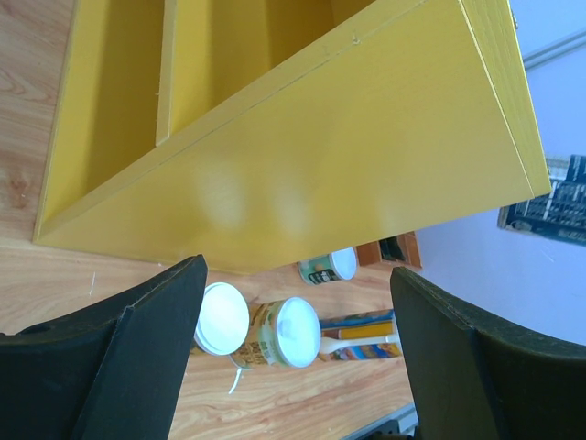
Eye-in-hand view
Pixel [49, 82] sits 0.335 metres from the camera.
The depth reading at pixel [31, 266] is 0.284 metres.
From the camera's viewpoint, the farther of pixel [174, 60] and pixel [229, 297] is pixel [229, 297].
